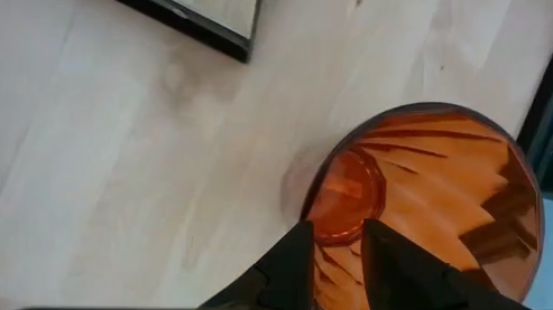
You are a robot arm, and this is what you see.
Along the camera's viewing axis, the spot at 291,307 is 5.7 cm out.
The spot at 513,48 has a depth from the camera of 24.3 cm.
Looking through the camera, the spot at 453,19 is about 23.4 cm away.
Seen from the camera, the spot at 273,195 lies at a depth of 22.4 cm.
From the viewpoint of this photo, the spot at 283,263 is 7.3 cm away.
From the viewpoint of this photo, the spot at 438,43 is 23.4 cm away.
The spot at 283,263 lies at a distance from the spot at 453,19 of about 22.6 cm.
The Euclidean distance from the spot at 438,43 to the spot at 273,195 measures 14.5 cm.
